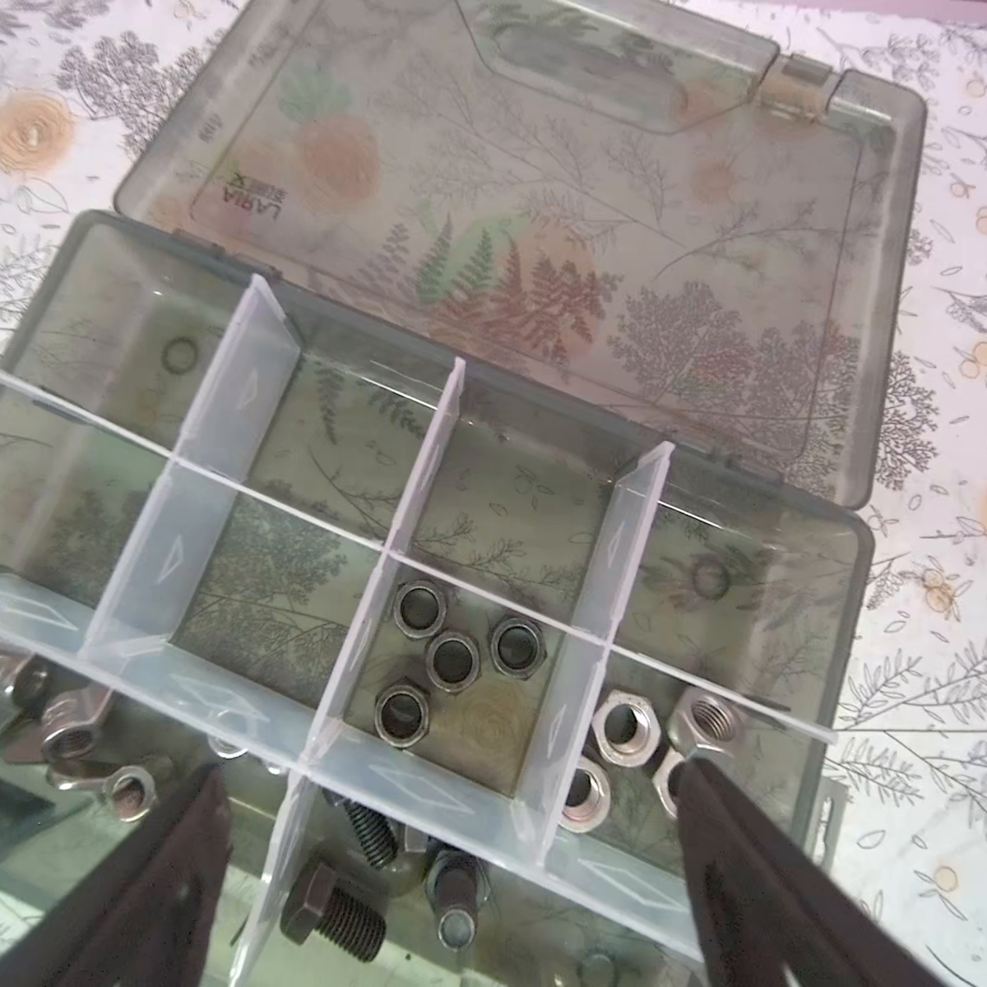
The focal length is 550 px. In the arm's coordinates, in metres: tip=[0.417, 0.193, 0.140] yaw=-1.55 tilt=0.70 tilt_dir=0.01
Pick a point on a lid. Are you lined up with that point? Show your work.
Lid: at (596, 190)
Going straight down, the gripper lands at: (451, 703)
Gap right in the image: about 0.065 m
Gap up in the image: about 0.213 m
Image right, in the arm's axes = (cos(yaw), sin(yaw)) = (cos(-1.55), sin(-1.55)) = (0.021, -1.000)
Image up, in the arm's axes = (-sin(yaw), cos(yaw)) = (1.000, 0.021)
Move = gap right * image right + gap up * image up = 0.065 * (0.021, -1.000) + 0.213 * (1.000, 0.021) = (0.214, -0.061) m
Target = tip + move = (0.417, 0.193) + (0.214, -0.061) = (0.631, 0.132) m
Length of the move = sqrt(0.214^2 + (-0.061)^2) = 0.223 m
Lined up (within 0.02 m)? 0.223 >= 0.02, so no
